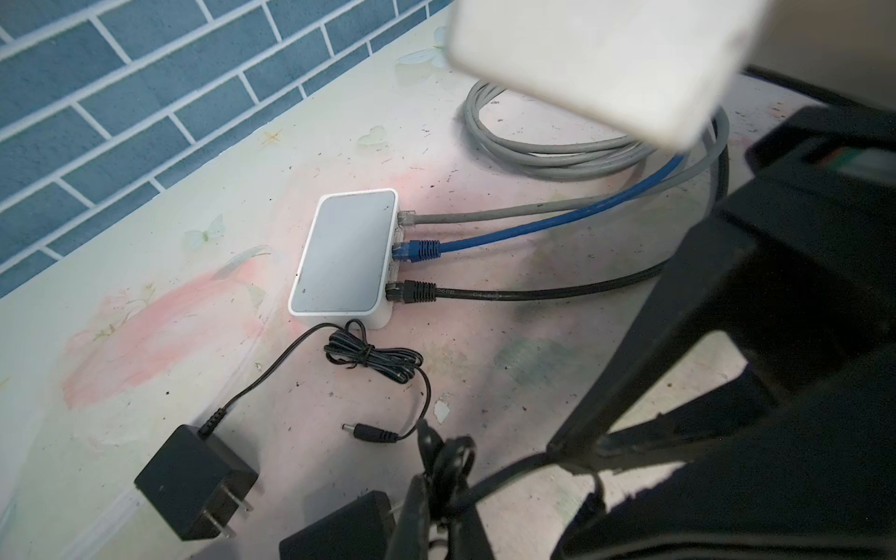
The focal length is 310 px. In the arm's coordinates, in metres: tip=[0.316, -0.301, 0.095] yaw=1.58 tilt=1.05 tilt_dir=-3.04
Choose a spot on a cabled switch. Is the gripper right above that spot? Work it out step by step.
Cabled switch: pixel (343, 252)
Going straight down, the gripper lands at: (433, 488)
Error right in the image: about -0.076 m
Error up in the image: about 0.151 m
Image right, in the arm's axes = (cos(yaw), sin(yaw)) = (cos(1.58), sin(1.58)) = (-0.009, 1.000)
Image up, in the arm's axes = (-sin(yaw), cos(yaw)) = (-1.000, -0.009)
Move = error right * image right + error up * image up = -0.076 * (-0.009, 1.000) + 0.151 * (-1.000, -0.009) = (-0.150, -0.077) m
Target = tip + move = (0.316, -0.301) + (-0.150, -0.077) = (0.166, -0.378) m
Distance to move = sqrt((-0.150)^2 + (-0.077)^2) = 0.169 m
Lined up (within 0.02 m)? 0.169 >= 0.02, so no
